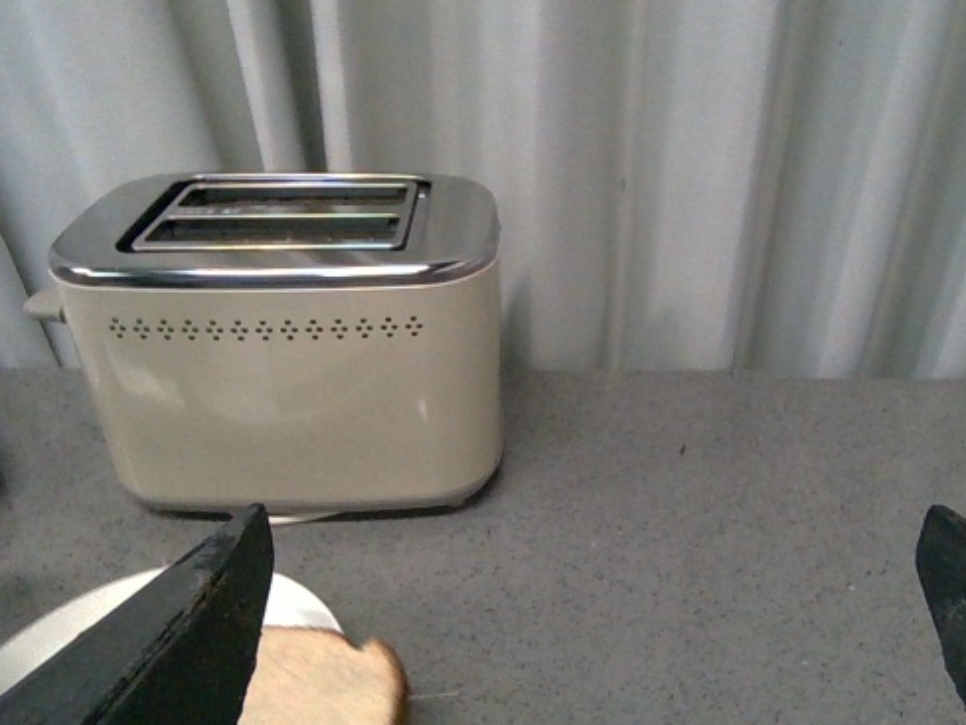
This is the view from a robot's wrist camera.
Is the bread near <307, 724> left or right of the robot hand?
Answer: Left
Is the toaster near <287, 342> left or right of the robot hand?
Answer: Left
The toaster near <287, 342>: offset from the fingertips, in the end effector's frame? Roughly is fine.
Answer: Left by 0.13 meters, then down by 0.14 meters, then forward by 0.30 meters
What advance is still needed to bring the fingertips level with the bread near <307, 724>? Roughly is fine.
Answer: About 0.13 meters
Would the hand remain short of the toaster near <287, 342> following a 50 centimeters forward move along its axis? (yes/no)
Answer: No
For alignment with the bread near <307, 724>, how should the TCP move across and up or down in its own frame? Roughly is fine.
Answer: Left by 0.10 meters, then down by 0.24 meters
